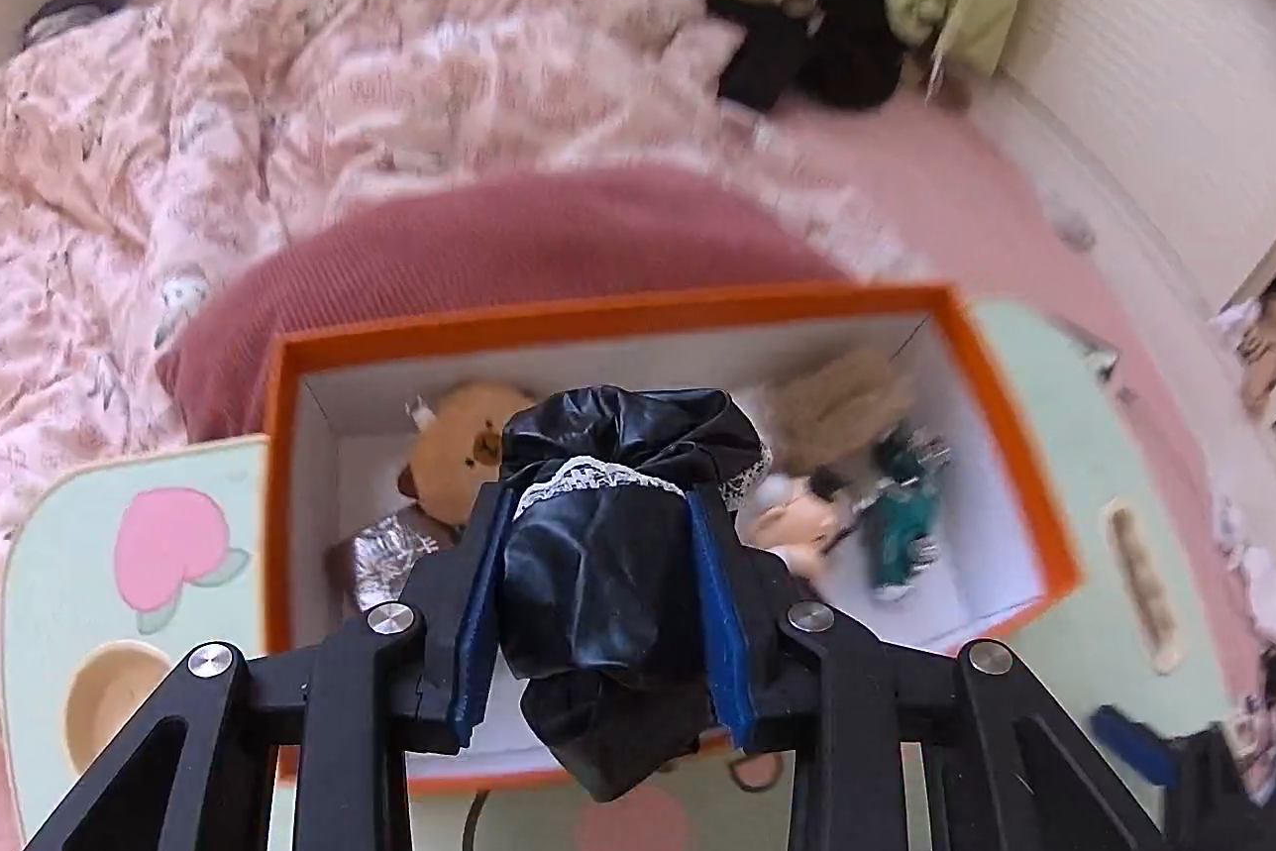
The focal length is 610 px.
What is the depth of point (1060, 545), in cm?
14.9
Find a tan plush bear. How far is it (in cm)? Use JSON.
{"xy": [457, 451], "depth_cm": 17.9}
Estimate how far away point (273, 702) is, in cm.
6.1
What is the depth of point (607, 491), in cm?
10.1
